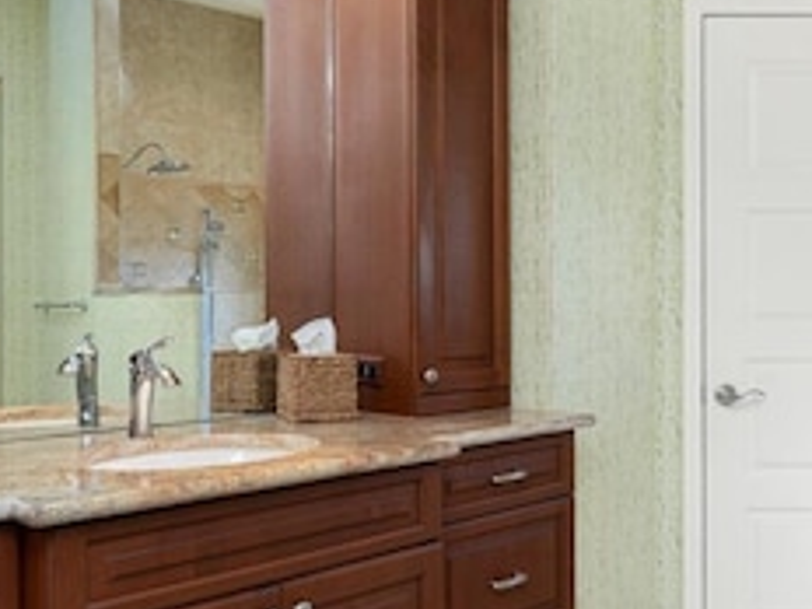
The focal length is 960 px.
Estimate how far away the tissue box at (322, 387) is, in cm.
243.0
